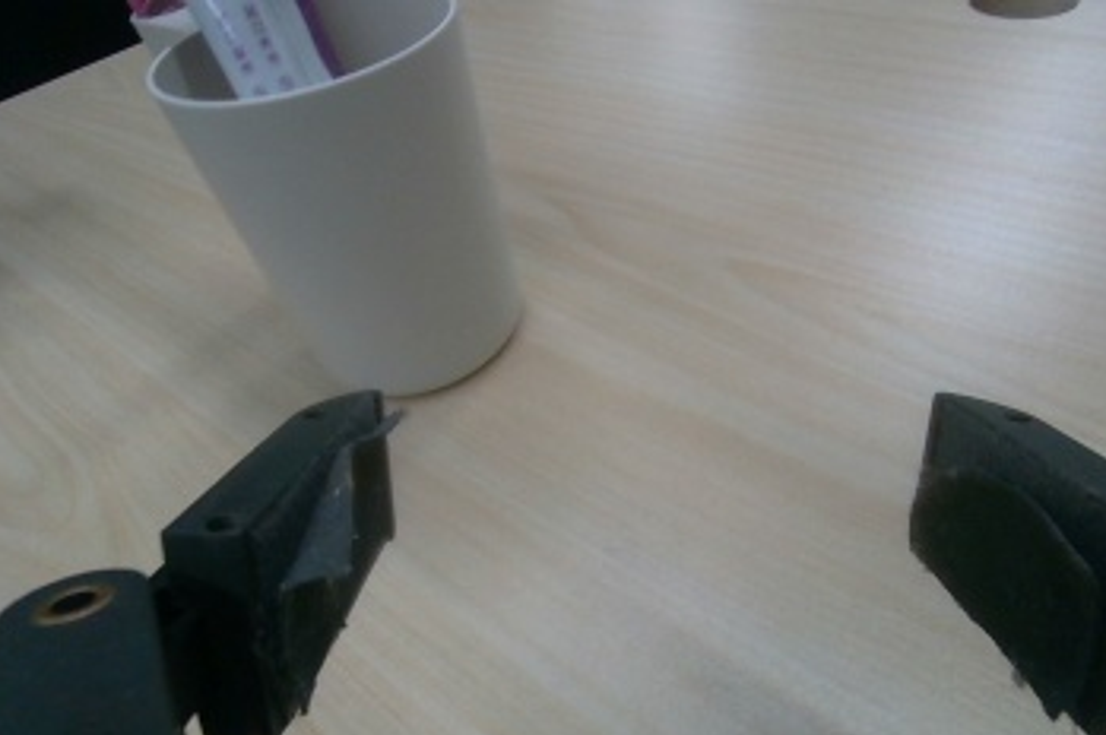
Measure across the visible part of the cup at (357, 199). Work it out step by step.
Real span ~ 6.4 cm
Edges: (237, 226), (485, 172)
Span in the image = sqrt((485 - 237)**2 + (226 - 172)**2) = 254 px
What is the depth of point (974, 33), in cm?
33.6
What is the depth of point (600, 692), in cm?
14.4
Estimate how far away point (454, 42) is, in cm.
16.3
